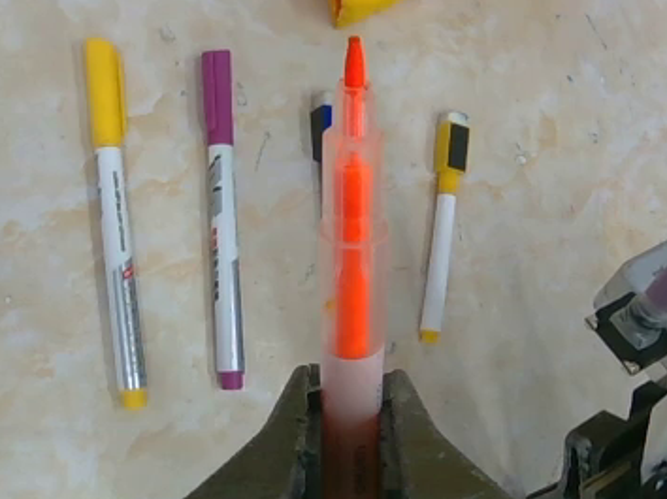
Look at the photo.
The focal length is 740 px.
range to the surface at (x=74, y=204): 28.3 cm.
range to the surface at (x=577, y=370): 38.8 cm.
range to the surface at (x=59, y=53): 28.9 cm.
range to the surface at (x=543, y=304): 38.3 cm.
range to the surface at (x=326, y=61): 34.3 cm.
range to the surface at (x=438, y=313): 34.3 cm.
